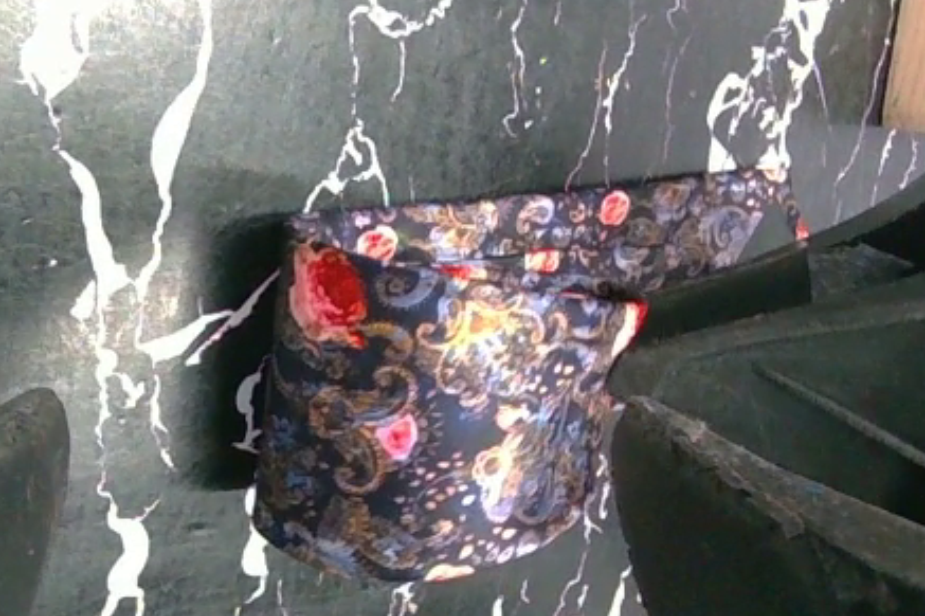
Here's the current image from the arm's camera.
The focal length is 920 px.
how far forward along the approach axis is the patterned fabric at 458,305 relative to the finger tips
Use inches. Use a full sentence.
Measured along the approach axis, the fingertips are short of the patterned fabric at 458,305 by 1.2 inches.

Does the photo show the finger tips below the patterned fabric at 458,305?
Yes.

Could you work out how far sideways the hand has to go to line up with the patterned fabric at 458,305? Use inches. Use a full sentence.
The sideways correction needed to align the end effector with the patterned fabric at 458,305 is 0.9 inches right.

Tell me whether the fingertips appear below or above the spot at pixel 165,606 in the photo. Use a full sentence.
In the photo, the fingertips are above the spot at pixel 165,606.

